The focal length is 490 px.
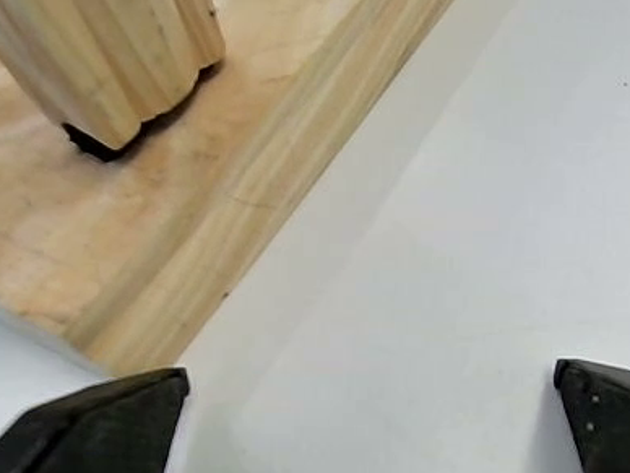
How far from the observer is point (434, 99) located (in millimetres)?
150

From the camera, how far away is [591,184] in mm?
119

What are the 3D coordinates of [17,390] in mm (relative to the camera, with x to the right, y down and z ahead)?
(-65, 34, 114)

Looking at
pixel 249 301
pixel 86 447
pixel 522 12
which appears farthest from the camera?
pixel 522 12

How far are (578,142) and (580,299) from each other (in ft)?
0.160

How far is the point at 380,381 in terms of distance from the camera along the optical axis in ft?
0.329

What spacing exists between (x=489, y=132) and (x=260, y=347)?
85 mm

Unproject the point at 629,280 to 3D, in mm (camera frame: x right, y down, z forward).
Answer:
(69, 9, 101)

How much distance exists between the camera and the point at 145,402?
84mm

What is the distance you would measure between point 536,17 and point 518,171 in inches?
2.59

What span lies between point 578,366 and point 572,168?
0.205 ft

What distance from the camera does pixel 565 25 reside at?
158mm

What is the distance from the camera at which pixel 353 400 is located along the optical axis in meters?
0.099

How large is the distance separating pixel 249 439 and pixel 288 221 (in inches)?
2.26

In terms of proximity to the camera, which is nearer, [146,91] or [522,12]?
[146,91]

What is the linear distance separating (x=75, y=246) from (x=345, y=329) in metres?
0.056

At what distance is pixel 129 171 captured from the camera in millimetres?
117

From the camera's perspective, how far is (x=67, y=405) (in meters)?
0.073

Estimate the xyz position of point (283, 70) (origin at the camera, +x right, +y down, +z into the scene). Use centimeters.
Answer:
(-0.7, -3.8, 12.7)

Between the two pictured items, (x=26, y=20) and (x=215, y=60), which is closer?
(x=26, y=20)

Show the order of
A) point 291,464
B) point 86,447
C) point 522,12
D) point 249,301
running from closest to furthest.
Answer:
point 86,447 → point 291,464 → point 249,301 → point 522,12

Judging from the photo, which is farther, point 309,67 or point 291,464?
point 309,67

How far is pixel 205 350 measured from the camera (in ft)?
0.375
